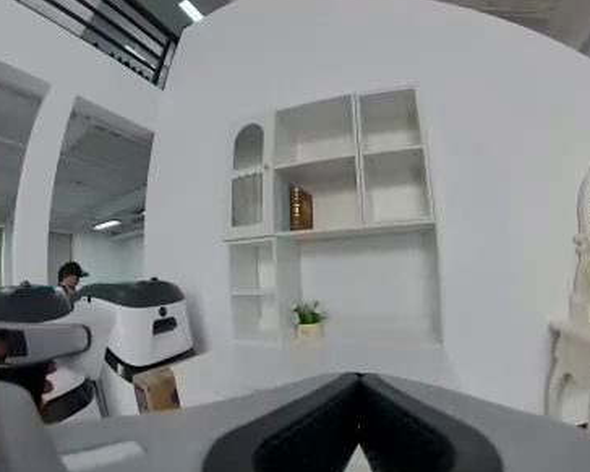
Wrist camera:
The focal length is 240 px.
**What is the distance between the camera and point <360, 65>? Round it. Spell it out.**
four feet

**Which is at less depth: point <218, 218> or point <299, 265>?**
point <299, 265>

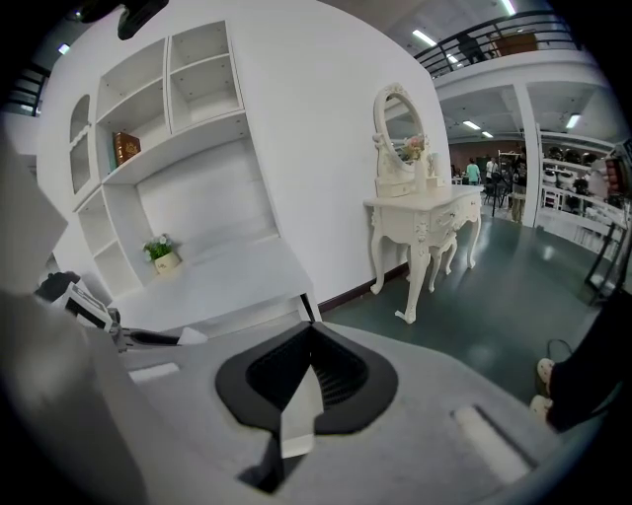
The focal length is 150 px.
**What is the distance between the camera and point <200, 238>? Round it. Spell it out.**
two feet

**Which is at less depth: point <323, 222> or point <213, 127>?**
point <213, 127>

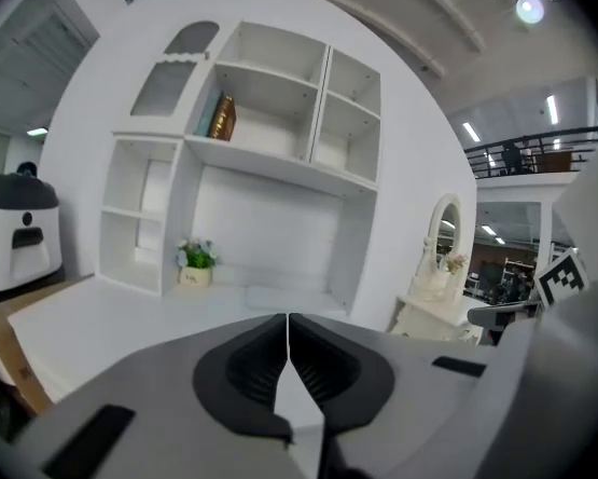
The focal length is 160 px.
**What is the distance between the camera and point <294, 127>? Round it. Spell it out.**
two feet

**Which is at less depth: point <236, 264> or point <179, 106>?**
point <179, 106>

